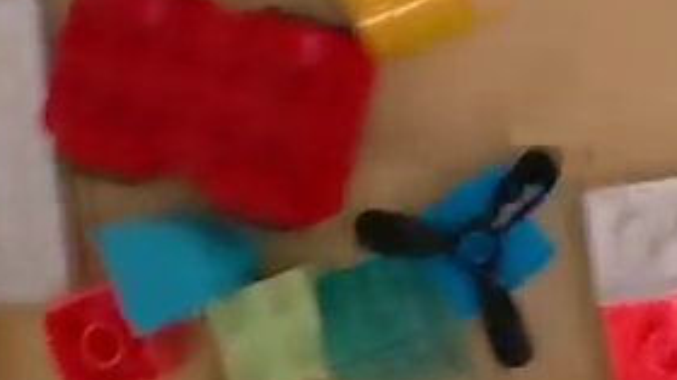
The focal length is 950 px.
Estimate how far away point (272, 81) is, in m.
0.268
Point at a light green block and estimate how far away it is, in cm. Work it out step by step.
Location: (267, 330)
Endpoints: (222, 354), (318, 322)
Apparent span = √((318 − 222)² + (354 − 322)²) = 101 px
True span ≈ 3.0 cm
Depth = focal length × true span ÷ apparent span = 950 × 3.0 ÷ 101 = 28.2 cm
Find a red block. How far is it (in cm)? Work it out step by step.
Location: (170, 85)
Endpoints: (56, 57), (356, 143)
Apparent span = √((356 − 56)² + (143 − 57)²) = 312 px
True span ≈ 9.6 cm
Depth = focal length × true span ÷ apparent span = 950 × 9.6 ÷ 312 = 29.2 cm
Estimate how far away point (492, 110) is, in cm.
28.3
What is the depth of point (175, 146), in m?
0.273
